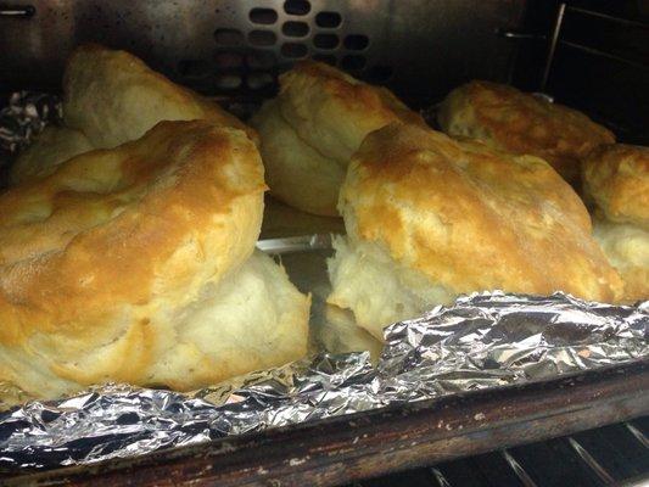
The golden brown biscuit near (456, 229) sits 0.28 m from the camera.
